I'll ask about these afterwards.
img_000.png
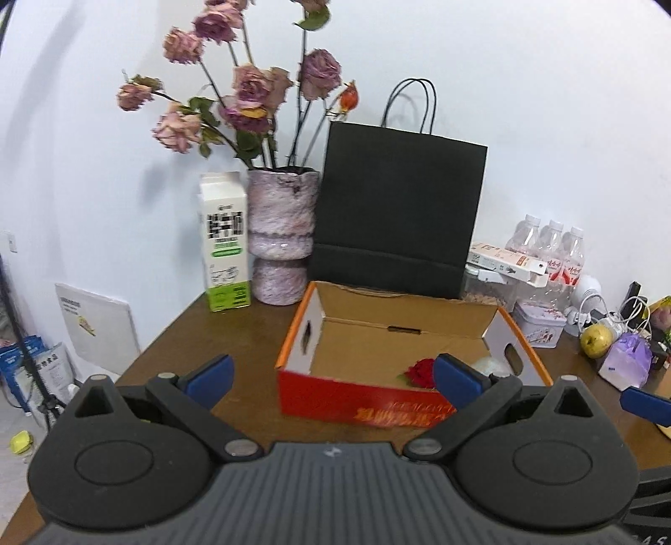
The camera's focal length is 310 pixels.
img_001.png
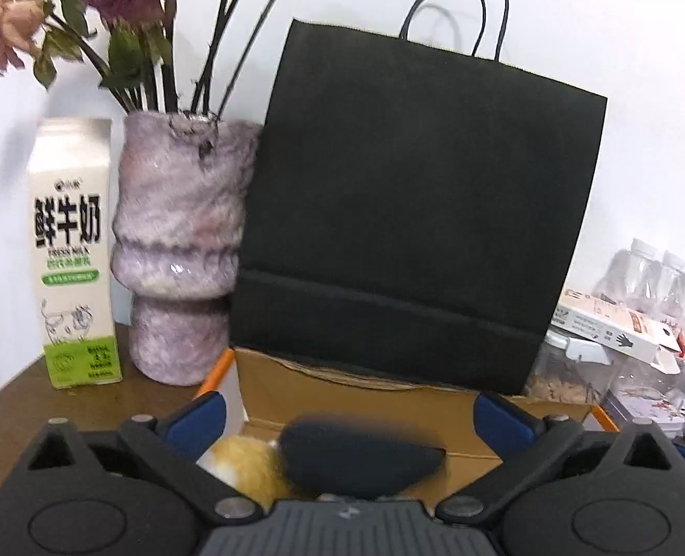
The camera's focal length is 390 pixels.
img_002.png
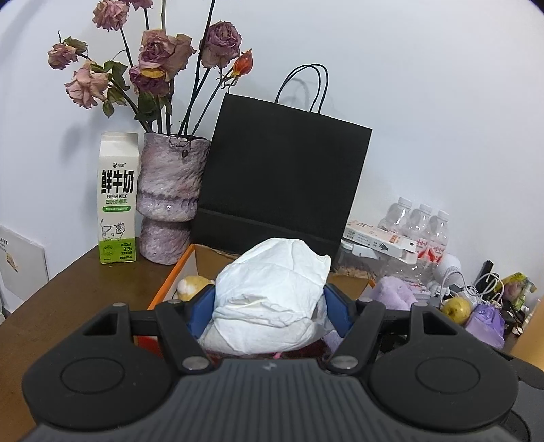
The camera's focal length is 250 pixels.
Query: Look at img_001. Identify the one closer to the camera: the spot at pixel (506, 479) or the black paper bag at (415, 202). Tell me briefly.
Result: The nearer one is the spot at pixel (506, 479).
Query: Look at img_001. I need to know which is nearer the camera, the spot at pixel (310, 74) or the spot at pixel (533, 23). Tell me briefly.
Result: Closer: the spot at pixel (310, 74)
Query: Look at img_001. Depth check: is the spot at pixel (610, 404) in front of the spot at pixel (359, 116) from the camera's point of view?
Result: No
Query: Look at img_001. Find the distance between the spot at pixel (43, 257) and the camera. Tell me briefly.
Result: It's roughly 9.5 inches from the lens.
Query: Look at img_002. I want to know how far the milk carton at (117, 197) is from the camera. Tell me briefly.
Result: The camera is 14.6 inches from the milk carton at (117, 197).
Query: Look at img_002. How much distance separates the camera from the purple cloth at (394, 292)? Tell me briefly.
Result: I'd say 6.5 inches.
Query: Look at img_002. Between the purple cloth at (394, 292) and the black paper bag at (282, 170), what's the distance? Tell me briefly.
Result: Around 11.1 inches.
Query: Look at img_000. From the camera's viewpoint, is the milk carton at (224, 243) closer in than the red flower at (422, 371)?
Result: No
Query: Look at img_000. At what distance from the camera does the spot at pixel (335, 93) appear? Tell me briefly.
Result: The spot at pixel (335, 93) sits about 19.9 inches away.
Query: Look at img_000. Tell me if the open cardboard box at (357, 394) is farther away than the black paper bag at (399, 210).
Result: No
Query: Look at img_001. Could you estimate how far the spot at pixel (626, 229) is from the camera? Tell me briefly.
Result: Somewhere near 14.4 inches.
